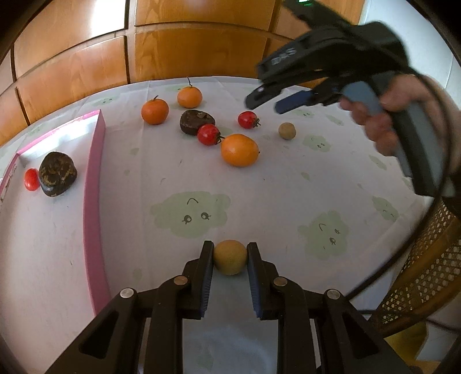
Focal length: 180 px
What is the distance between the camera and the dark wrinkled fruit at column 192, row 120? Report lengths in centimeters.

About 19.9 cm

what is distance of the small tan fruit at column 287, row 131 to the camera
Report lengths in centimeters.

About 22.9 cm

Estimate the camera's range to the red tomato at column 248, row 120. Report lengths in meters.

About 0.230 m

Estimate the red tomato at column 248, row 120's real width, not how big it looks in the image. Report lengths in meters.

About 0.028 m

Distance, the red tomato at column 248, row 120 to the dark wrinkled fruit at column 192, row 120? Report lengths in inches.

About 3.1 in

